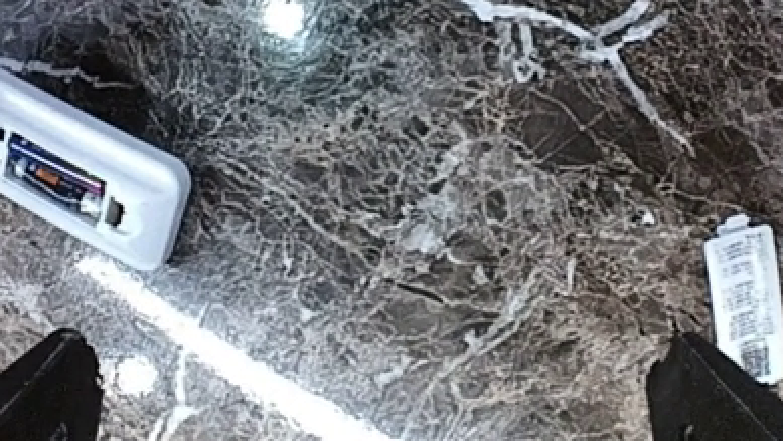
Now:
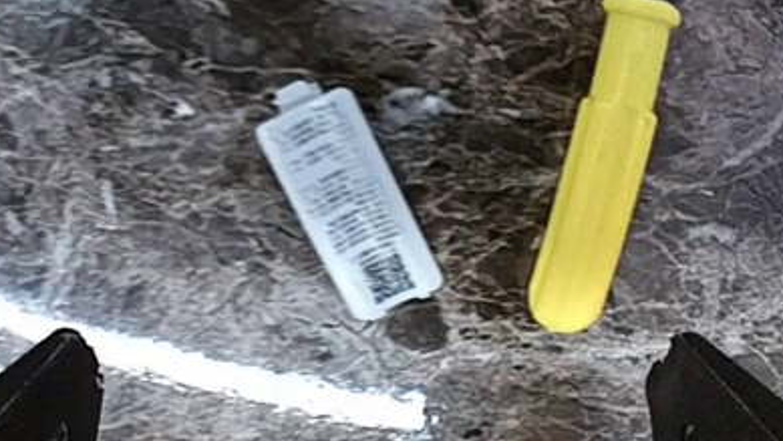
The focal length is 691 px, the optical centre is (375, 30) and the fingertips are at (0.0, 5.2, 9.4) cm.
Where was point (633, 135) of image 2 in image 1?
out of view
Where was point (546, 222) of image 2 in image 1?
out of view
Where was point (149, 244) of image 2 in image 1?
[592, 311]
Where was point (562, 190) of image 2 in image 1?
out of view
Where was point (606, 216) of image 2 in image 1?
out of view
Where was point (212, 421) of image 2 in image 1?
out of view
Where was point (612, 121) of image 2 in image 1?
out of view
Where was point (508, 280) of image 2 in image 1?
out of view
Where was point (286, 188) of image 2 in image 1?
[712, 287]
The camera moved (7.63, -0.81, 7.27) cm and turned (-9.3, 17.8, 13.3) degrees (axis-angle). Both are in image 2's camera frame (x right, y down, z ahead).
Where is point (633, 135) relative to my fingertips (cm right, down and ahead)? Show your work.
Match in image 1: out of view, so can't triangulate
Estimated depth: about 14.8 cm
Right of the camera: about 5.8 cm
Down from the camera: about 2.4 cm
Offset = (right, down, depth) - fingertips = (5.8, 2.4, 14.8) - (0.0, 5.2, 9.4) = (5.8, -2.8, 5.4) cm
If I closed now, would that point be between the fingertips? no
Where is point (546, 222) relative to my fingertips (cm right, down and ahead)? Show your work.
Match in image 1: out of view, so can't triangulate
Estimated depth: about 16.4 cm
Right of the camera: about 4.3 cm
Down from the camera: about 4.8 cm
Offset = (right, down, depth) - fingertips = (4.3, 4.8, 16.4) - (0.0, 5.2, 9.4) = (4.3, -0.4, 7.0) cm
If I closed now, would that point be between the fingertips? no
